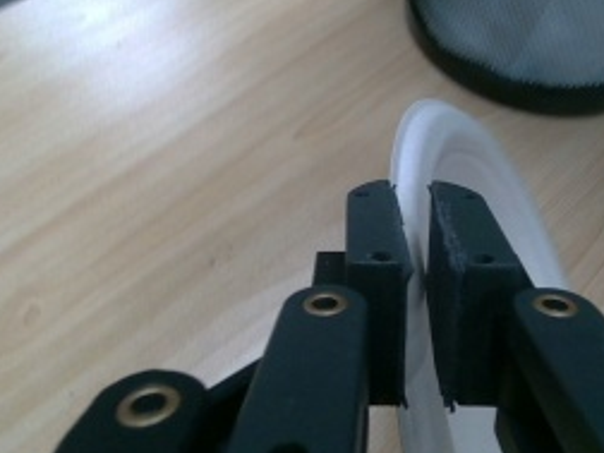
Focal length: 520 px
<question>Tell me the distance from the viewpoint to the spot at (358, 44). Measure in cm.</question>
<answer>33.2 cm</answer>
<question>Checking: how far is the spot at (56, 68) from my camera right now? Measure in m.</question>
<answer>0.341 m</answer>
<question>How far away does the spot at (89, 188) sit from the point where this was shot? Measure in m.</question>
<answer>0.294 m</answer>
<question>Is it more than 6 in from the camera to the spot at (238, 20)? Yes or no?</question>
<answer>yes</answer>
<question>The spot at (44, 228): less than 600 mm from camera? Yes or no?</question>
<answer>yes</answer>
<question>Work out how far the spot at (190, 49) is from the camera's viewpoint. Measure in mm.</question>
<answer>341 mm</answer>
